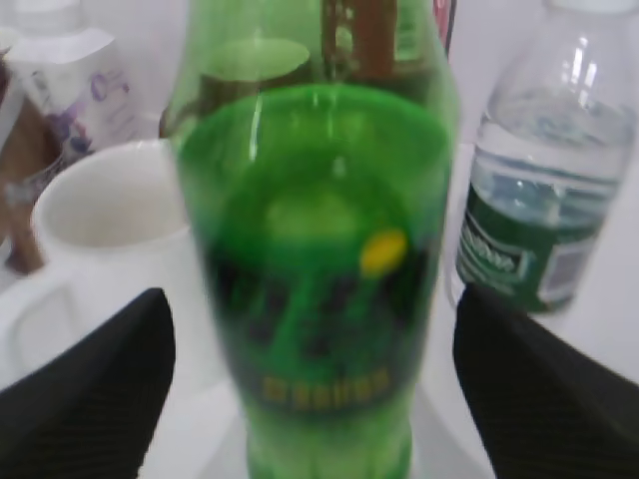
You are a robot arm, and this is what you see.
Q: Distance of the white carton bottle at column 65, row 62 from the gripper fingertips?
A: approx. 338 millimeters
